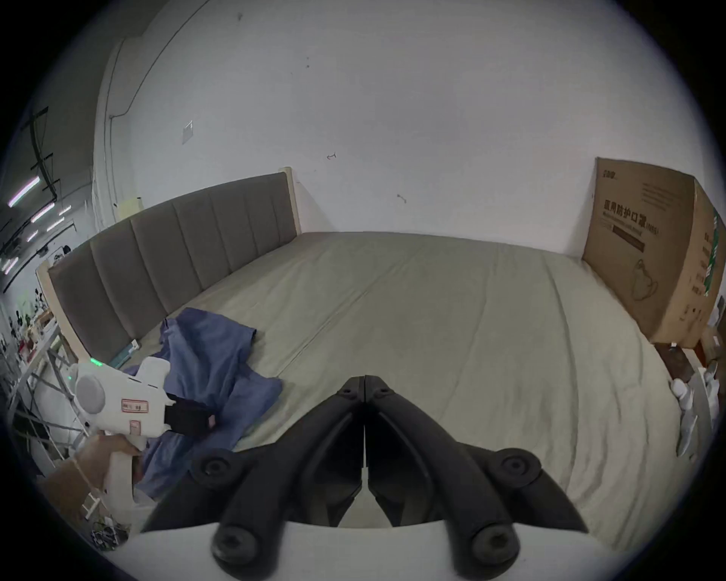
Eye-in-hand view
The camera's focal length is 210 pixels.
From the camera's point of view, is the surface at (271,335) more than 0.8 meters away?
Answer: no
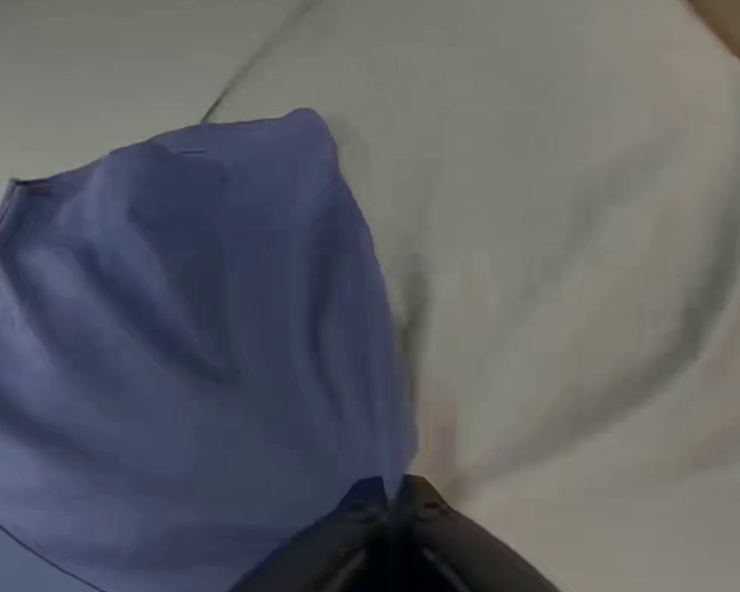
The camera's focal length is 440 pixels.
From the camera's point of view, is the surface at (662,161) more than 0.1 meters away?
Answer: yes
